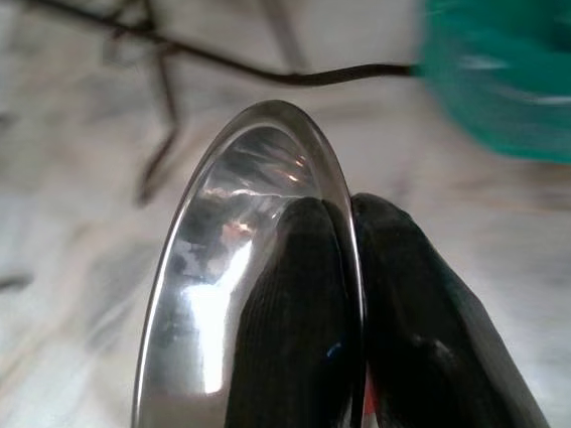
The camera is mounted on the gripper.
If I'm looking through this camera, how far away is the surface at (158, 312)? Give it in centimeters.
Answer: ~21.5 centimeters
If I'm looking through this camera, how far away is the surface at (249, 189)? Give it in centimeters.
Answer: ~18.5 centimeters
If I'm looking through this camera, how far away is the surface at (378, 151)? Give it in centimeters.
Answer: ~81.1 centimeters
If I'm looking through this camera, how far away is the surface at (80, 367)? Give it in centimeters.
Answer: ~86.9 centimeters
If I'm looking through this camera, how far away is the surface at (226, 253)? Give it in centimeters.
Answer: ~20.7 centimeters
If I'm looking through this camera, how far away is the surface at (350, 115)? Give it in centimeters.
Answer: ~81.4 centimeters
